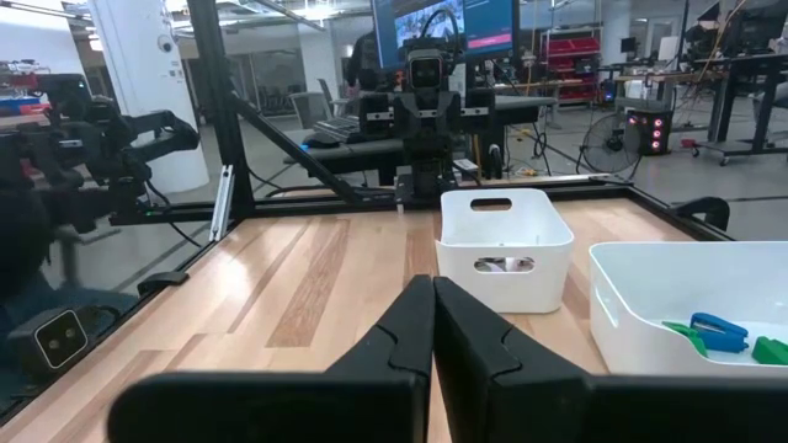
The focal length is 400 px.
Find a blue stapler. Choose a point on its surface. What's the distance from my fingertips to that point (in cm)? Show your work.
Where the fingertips would meet: at (434, 294), depth ≈ 10.9 cm
Blue stapler: at (723, 336), depth ≈ 33.3 cm
Forward = object depth - fingertip depth = 33.3 - 10.9 = 22.4 cm
Right of the fingertips ≈ 26.3 cm
Down from the fingertips ≈ 7.4 cm
Straight-line distance = √(forward² + right² + down²) = √(22.4² + 26.3² + 7.4²) = 35.3 cm
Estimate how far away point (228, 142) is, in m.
0.73
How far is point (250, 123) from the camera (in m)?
0.75
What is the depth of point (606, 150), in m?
3.97
